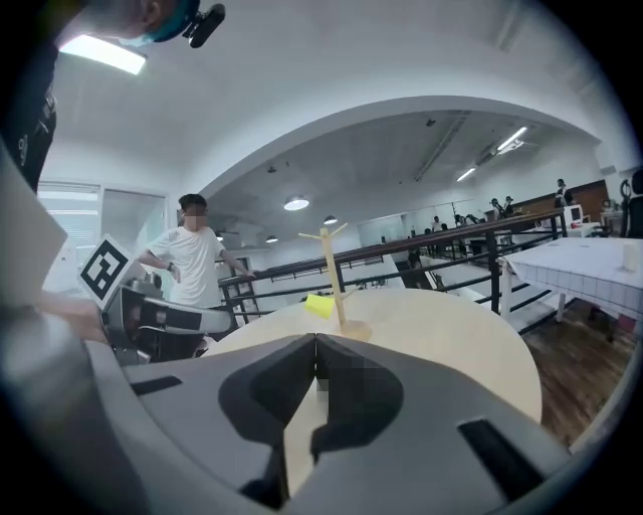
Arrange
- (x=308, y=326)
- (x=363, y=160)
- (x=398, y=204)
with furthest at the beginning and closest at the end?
(x=398, y=204)
(x=363, y=160)
(x=308, y=326)

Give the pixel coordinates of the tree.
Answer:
(329,269)

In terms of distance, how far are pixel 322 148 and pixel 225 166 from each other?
2.46m

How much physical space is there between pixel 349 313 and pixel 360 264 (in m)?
5.09

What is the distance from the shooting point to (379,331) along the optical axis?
41.8cm

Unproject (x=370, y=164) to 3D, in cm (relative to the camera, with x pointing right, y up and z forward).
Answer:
(148.0, 277.6, 385.0)

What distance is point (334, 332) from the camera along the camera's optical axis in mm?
460

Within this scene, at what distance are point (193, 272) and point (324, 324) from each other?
1.05m

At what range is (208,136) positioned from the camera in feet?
4.64

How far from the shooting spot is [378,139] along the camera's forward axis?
287.5cm

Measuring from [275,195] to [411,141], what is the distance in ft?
13.57

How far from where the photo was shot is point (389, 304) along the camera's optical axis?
23.13 inches

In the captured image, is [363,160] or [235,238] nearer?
[363,160]

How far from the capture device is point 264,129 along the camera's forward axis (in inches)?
45.73

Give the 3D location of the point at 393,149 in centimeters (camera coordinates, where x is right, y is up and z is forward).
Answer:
(196.6, 293.9, 326.1)

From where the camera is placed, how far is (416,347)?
29.8 cm

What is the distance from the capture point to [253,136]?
1203mm
